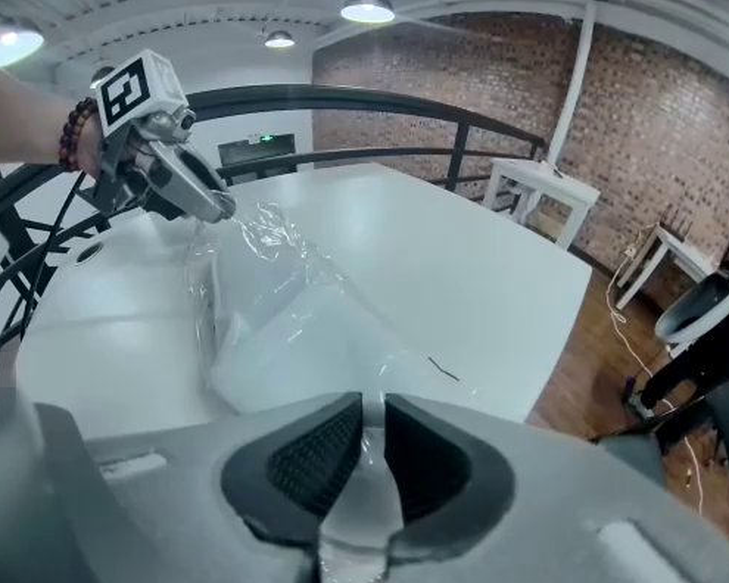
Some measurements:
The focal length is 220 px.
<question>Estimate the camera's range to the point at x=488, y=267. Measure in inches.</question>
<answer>10.3 in</answer>
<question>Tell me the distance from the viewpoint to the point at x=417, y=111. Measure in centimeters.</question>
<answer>77.1 cm</answer>
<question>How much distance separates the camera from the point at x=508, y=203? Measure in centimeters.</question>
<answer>205.4 cm</answer>
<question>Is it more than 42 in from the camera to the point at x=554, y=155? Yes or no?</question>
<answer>yes</answer>
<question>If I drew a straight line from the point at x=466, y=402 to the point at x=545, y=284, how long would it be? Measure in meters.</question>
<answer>0.208 m</answer>
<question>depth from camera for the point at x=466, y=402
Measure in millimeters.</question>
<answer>143 mm</answer>
